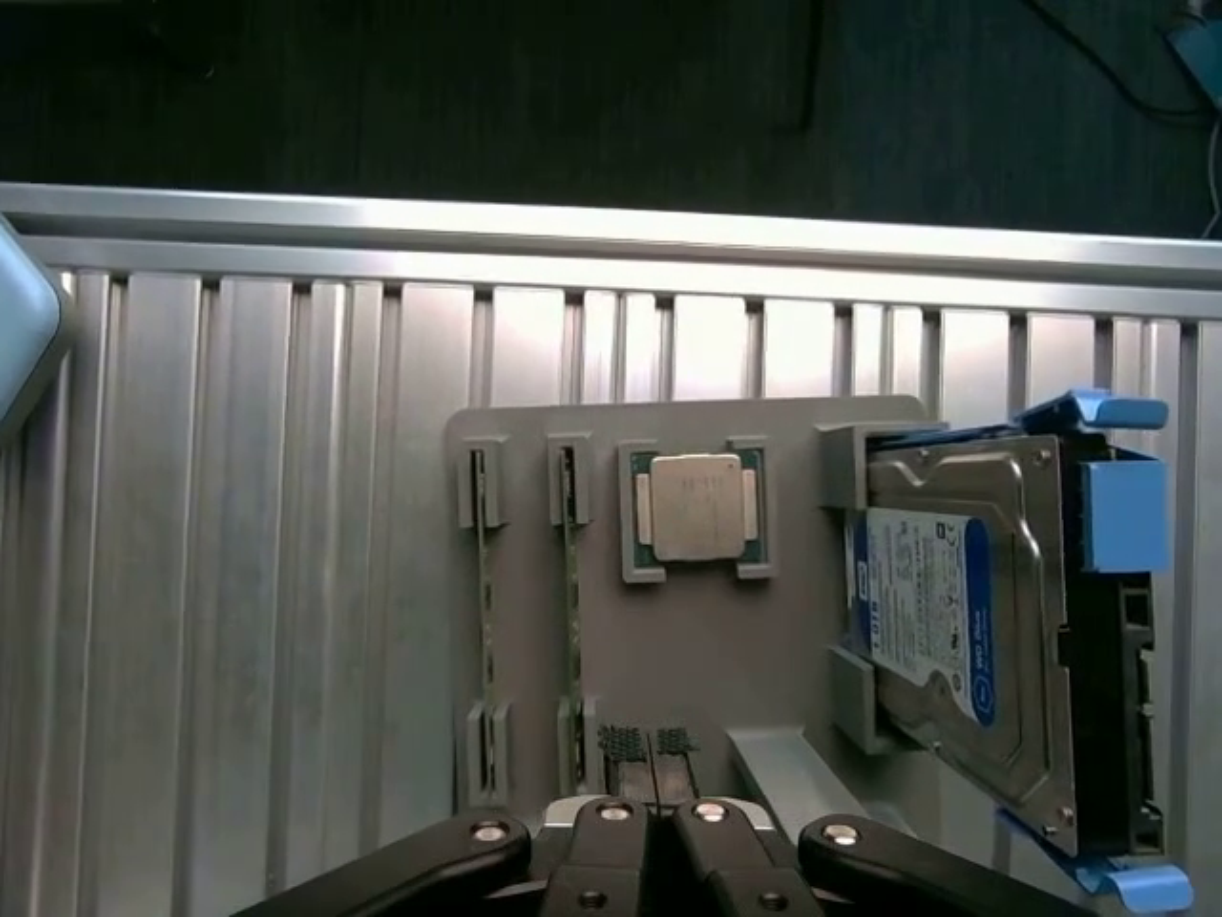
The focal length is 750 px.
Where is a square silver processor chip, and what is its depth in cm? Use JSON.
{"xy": [697, 514], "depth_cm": 30.7}
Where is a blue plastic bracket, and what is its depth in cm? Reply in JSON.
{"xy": [1148, 887], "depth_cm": 16.5}
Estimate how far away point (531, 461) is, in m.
0.32
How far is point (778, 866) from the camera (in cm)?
9.5
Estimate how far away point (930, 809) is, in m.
0.32
